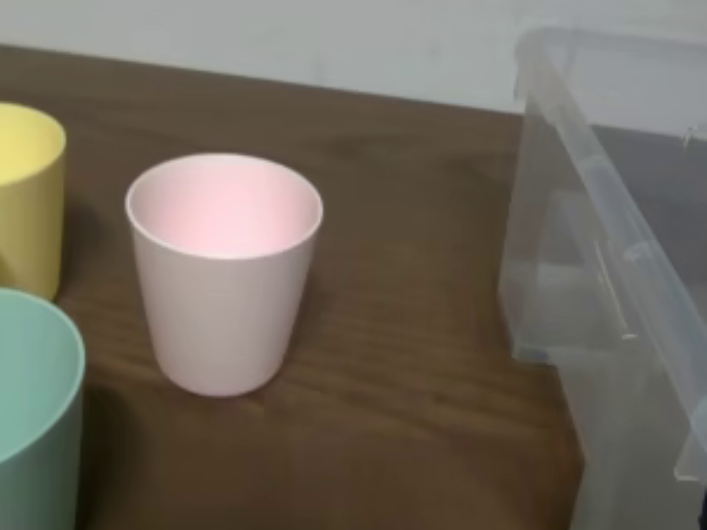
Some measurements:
If a pan meant to centre the pink cup went the right way but far too far, which edge of the view would the pink cup drift toward, right or left? right
Is it true that the pink cup is anywhere but the left half of the image? no
